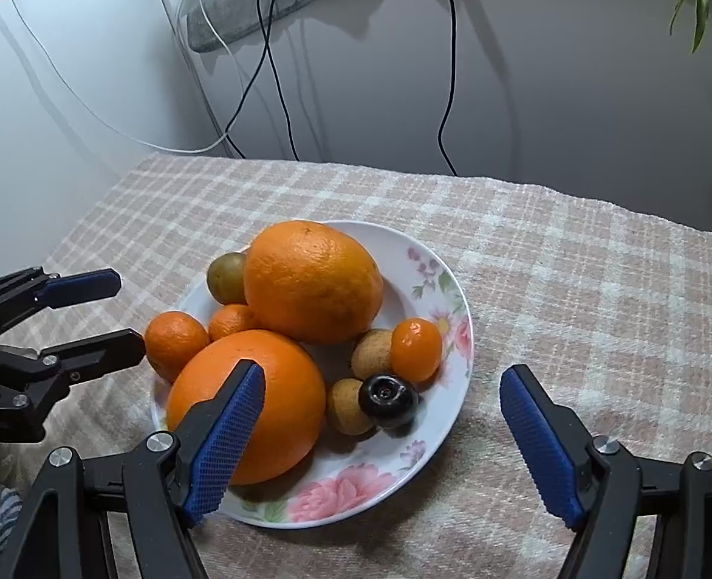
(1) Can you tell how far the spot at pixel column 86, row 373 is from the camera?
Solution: 0.131 metres
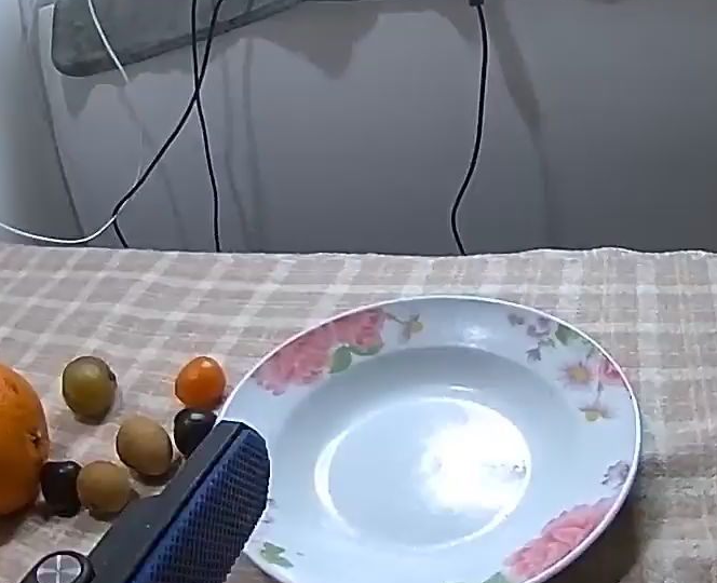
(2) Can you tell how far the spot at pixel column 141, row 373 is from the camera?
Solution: 0.383 metres
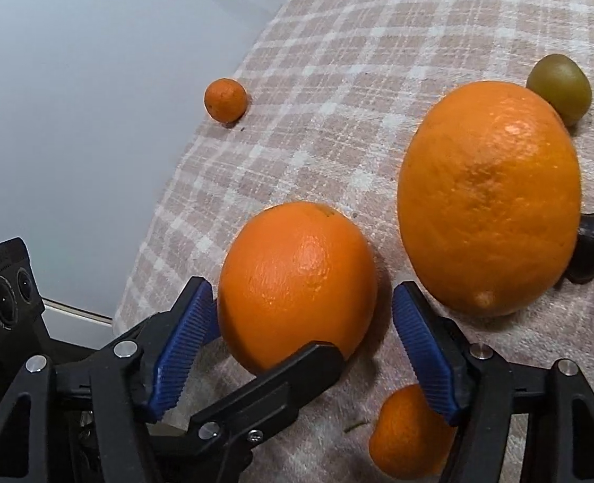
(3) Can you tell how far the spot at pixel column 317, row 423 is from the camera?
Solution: 0.137 metres
